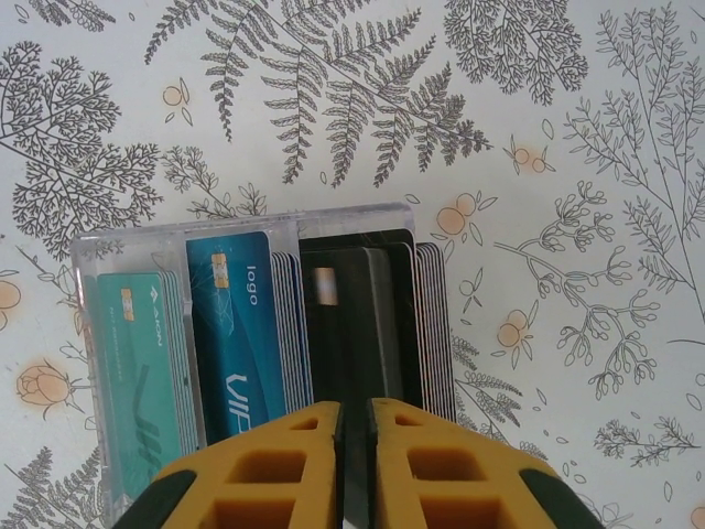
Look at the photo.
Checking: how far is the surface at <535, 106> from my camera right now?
~19.2 cm
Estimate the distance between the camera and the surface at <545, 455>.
~20.1 cm
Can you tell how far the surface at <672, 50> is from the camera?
~20.0 cm
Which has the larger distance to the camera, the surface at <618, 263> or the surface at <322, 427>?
the surface at <618, 263>
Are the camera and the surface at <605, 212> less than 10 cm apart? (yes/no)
no
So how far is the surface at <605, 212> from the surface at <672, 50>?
~8.2 cm
